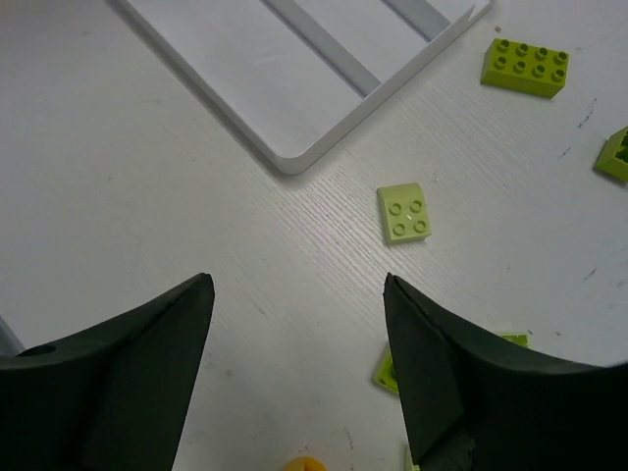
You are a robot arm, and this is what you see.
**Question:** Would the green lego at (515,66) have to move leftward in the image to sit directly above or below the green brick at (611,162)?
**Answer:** No

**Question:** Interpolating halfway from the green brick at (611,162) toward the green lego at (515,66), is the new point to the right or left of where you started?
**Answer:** Left

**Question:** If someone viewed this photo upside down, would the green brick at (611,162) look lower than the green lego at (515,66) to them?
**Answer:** No

